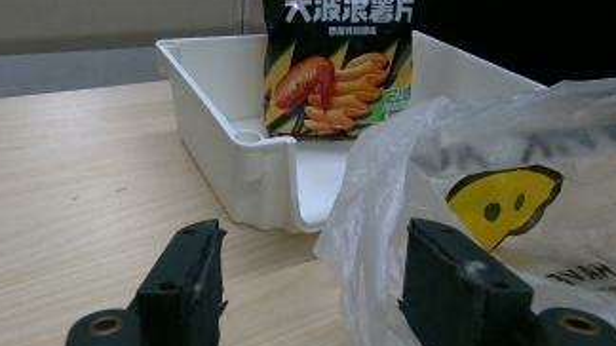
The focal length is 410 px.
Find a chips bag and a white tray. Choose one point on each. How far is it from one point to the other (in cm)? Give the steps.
Chips bag: pixel (339, 54), depth ≈ 34.5 cm
White tray: pixel (274, 177), depth ≈ 25.3 cm
Gap across the image ≈ 12.5 cm
Depth gap = 34.5 − 25.3 = 9.2 cm
Total distance = √(gap across the image² + depth gap²) = √(12.5² + 9.2²) = 15.5 cm
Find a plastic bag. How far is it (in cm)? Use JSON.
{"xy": [594, 130], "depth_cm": 23.3}
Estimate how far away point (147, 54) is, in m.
2.25
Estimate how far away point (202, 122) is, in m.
0.29
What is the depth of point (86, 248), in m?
0.27
